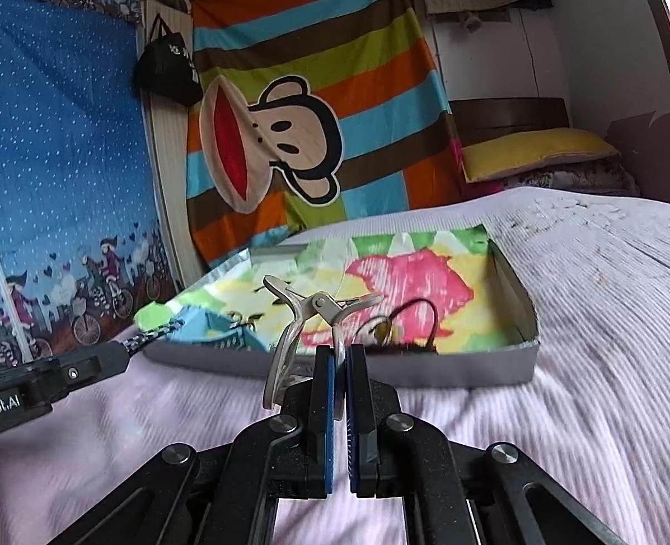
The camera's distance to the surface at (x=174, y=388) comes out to 10.1 in.
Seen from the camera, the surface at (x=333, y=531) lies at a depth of 5.3 in.
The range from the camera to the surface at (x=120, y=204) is 38.7 in.
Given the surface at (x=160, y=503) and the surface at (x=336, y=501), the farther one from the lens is the surface at (x=336, y=501).
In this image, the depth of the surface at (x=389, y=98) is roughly 58.2 in.
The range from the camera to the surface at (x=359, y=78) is 59.3 in.
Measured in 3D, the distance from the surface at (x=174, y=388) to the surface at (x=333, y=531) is 7.3 in.
